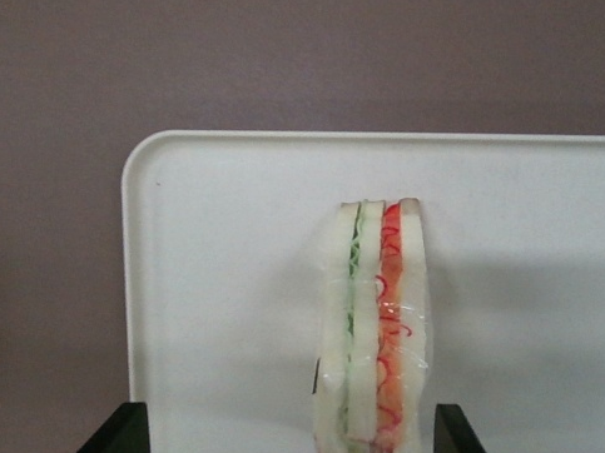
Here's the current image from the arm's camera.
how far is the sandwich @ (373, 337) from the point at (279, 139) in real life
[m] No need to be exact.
0.13
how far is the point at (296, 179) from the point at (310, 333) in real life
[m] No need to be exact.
0.10
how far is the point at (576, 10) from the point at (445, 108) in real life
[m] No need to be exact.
0.09
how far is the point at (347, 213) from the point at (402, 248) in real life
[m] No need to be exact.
0.04
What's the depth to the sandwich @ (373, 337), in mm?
233
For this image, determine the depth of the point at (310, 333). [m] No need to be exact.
0.30
